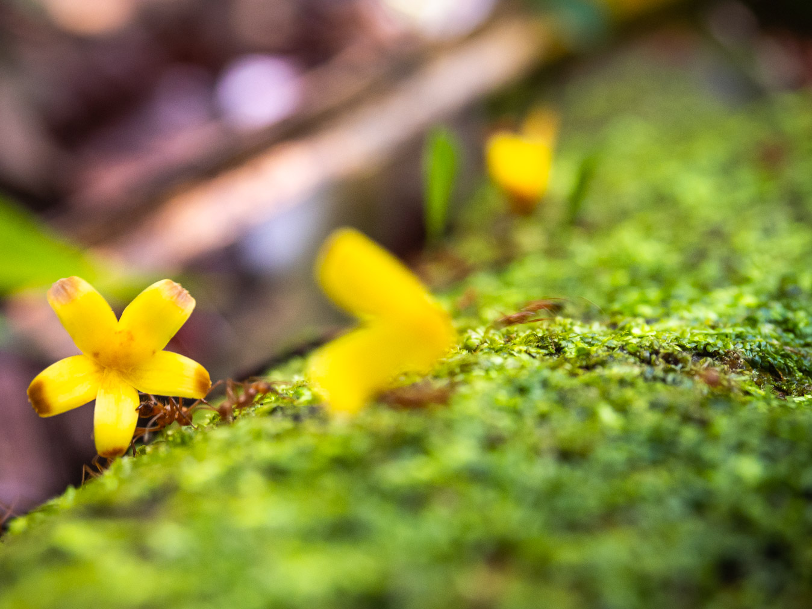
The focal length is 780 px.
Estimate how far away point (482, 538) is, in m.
0.05
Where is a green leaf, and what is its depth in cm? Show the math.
Position in the image: (439, 180)
Edges: (434, 243), (443, 128)
Size in the image = sqrt((443 - 434)^2 + (243 - 128)^2) = 115 px
Real size: about 1.3 cm
Distance from the camera = focal length * real size / size in the image = 780 * 1.3 / 115 = 8.8 cm
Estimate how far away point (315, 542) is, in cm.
4.7
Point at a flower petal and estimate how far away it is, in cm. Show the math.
Position in the image: (376, 359)
Edges: (314, 385), (452, 327)
Size in the image = sqrt((452 - 314)^2 + (385 - 327)^2) = 150 px
Real size: about 1.1 cm
Distance from the camera = focal length * real size / size in the image = 780 * 1.1 / 150 = 5.7 cm
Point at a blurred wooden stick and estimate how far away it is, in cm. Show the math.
Position in the image: (329, 149)
Edges: (120, 261), (546, 30)
Size in the image = sqrt((546 - 120)^2 + (261 - 30)^2) = 485 px
Real size: about 8.3 cm
Distance from the camera = focal length * real size / size in the image = 780 * 8.3 / 485 = 13.3 cm
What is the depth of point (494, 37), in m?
0.15
